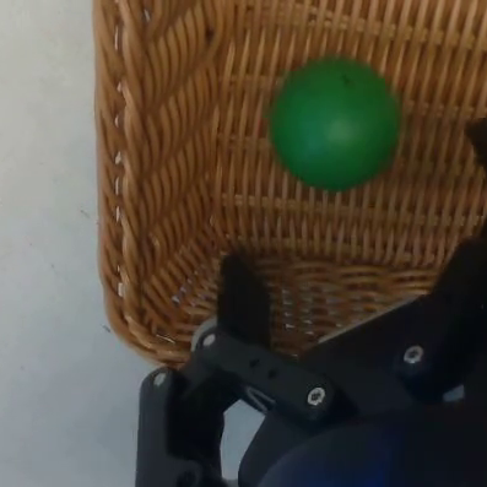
Tell me if the ball would slide into a 3 inches opening without touching the sides.
=> yes
